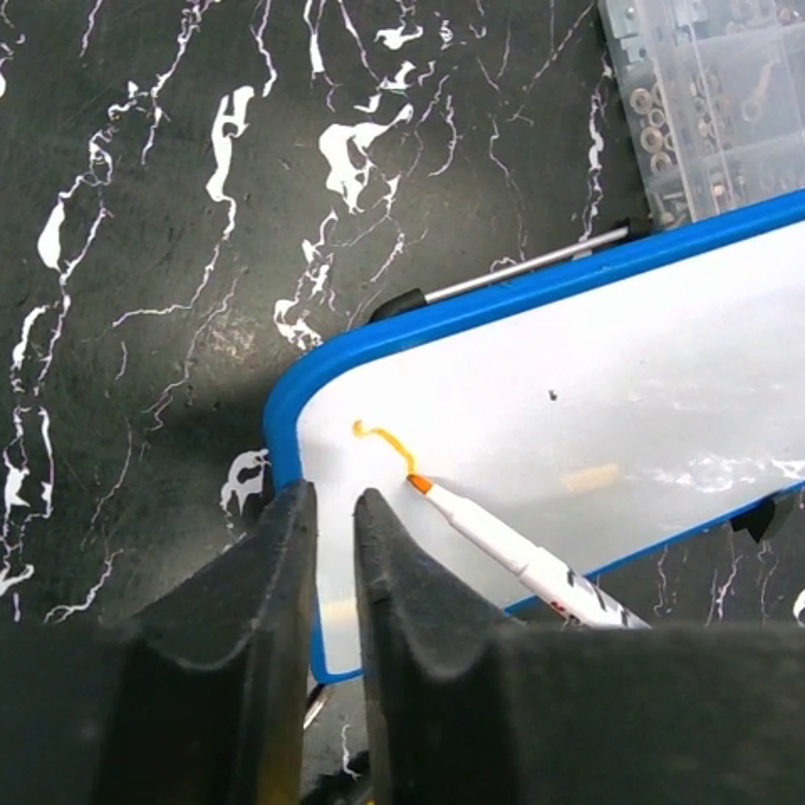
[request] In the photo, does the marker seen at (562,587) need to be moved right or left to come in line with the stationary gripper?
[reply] left
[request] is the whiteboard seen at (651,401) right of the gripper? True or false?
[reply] true
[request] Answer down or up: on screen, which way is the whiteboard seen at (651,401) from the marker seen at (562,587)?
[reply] up
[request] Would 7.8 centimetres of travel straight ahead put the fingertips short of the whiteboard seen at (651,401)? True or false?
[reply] false
